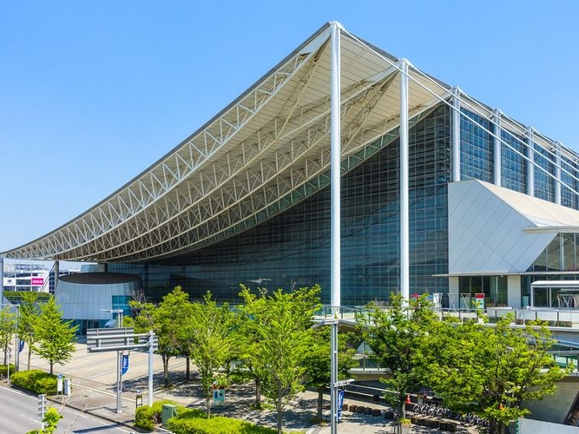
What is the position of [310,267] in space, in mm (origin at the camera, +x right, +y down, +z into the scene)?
(2060, 5018, 56266)

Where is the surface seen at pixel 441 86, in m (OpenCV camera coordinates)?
(11.12, -9.57, 41.60)

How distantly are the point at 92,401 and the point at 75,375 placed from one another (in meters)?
11.0

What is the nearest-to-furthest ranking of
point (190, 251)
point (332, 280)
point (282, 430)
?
point (282, 430)
point (332, 280)
point (190, 251)

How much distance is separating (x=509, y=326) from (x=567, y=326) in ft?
14.5

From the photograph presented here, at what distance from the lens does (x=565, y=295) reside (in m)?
33.2

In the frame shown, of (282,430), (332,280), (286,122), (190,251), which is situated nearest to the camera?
(282,430)

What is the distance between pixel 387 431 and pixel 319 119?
2483cm

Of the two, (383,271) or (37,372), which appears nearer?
(37,372)

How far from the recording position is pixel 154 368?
153 ft

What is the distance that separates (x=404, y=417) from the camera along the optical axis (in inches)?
1118

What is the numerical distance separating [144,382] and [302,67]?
24886mm

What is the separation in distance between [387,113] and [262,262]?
22.3 m

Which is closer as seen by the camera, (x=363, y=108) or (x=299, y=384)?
(x=299, y=384)

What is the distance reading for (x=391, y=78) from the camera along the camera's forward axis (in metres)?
42.1

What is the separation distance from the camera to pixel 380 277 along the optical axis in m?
49.2

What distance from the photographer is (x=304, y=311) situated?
108 feet

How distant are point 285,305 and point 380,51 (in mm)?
20061

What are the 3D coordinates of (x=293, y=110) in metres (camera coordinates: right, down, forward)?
(0.33, -8.06, 43.15)

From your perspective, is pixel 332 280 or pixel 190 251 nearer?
pixel 332 280

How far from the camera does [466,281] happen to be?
138 ft

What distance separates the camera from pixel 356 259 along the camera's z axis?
5098 centimetres

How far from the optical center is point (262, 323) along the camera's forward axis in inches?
1165
